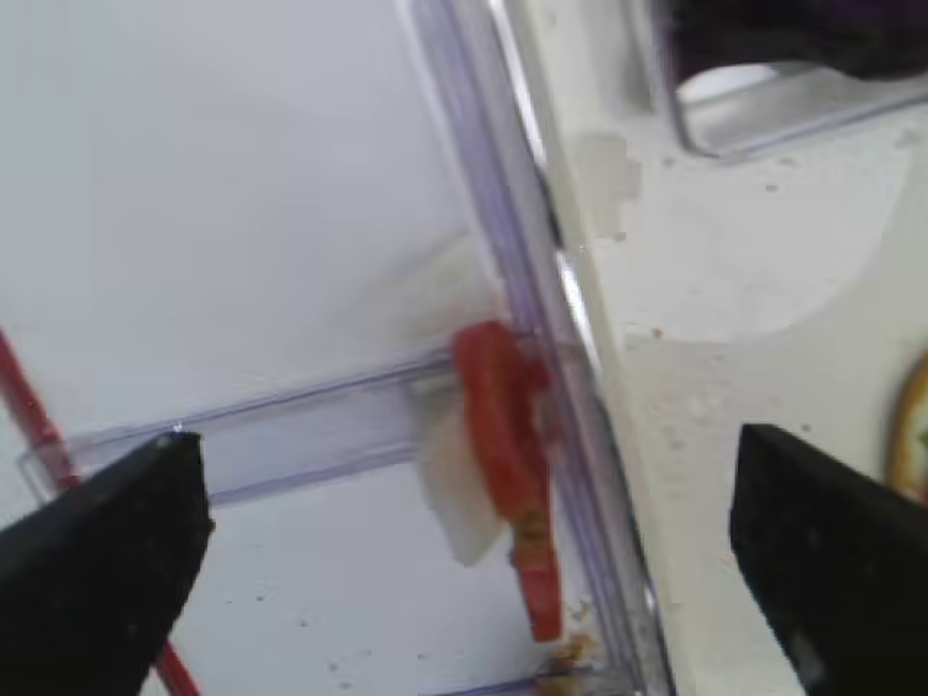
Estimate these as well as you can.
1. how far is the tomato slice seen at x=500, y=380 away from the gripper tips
approximately 5.5 cm
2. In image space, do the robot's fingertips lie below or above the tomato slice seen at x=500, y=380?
below
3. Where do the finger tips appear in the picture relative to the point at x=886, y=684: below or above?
above
